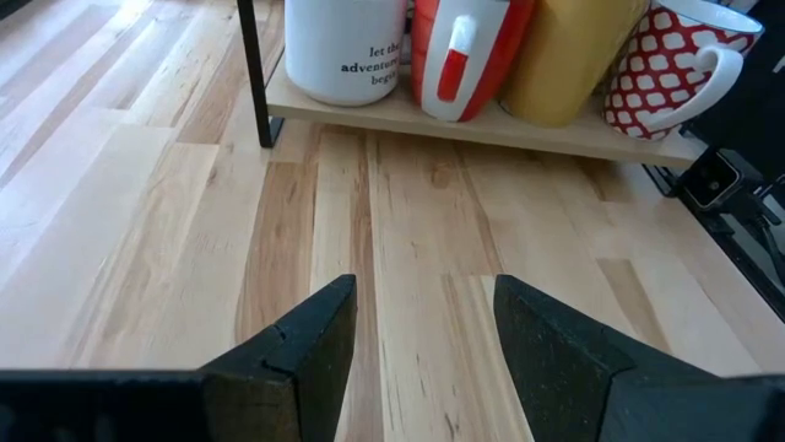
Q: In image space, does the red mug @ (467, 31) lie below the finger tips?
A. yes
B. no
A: B
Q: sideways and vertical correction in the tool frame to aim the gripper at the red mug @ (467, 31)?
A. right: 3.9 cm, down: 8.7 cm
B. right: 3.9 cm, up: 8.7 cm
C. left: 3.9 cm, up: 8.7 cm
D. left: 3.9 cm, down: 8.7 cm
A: B
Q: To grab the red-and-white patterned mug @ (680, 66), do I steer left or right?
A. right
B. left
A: A
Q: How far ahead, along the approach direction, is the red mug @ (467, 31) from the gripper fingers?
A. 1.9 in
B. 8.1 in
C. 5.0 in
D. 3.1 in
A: B
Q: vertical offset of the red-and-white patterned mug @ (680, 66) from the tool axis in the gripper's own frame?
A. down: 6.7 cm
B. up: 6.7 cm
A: B
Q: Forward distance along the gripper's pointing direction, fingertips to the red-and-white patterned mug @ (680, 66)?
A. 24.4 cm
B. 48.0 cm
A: A
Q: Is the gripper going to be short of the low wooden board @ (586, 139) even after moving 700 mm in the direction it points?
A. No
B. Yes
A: A
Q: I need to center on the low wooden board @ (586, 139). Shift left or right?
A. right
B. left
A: A
